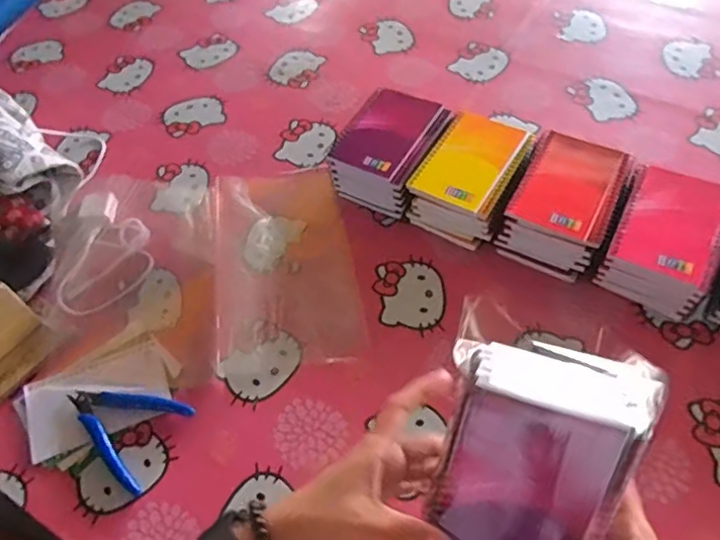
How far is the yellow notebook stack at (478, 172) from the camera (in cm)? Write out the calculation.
Edge pixels: (491, 119), (438, 235)
True size across the line of sight ≈ 14.2 cm
Size in the image = √((491 - 438)² + (235 - 119)²) = 128 px
Focal length ≈ 570 px
Distance from the camera = focal length · true size / size in the image = 570 · 14.2 / 128 = 63.2 cm
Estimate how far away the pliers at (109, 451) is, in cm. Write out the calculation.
Edge pixels: (77, 410), (195, 411)
True size across the line of sight ≈ 11.0 cm
Size in the image = √((195 - 77)² + (411 - 410)²) = 118 px
Distance from the camera = focal length · true size / size in the image = 570 · 11.0 / 118 = 53.1 cm
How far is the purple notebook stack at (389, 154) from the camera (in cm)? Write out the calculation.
Edge pixels: (414, 96), (360, 205)
True size across the line of sight ≈ 14.3 cm
Size in the image = √((414 - 360)² + (205 - 96)²) = 122 px
Distance from the camera = focal length · true size / size in the image = 570 · 14.3 / 122 = 66.8 cm
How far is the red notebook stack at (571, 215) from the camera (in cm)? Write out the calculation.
Edge pixels: (588, 142), (537, 270)
True size across the line of sight ≈ 14.7 cm
Size in the image = √((588 - 537)² + (270 - 142)²) = 138 px
Distance from the camera = focal length · true size / size in the image = 570 · 14.7 / 138 = 60.7 cm
